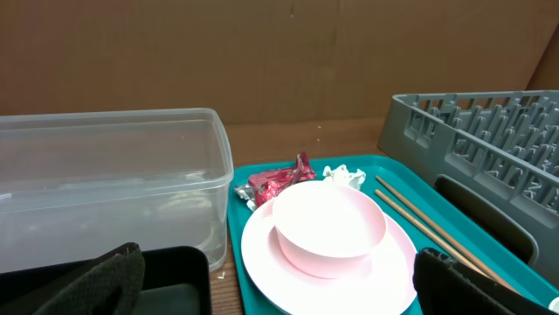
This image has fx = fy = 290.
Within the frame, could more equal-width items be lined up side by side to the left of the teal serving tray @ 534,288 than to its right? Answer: yes
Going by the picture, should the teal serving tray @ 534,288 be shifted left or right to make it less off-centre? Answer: left
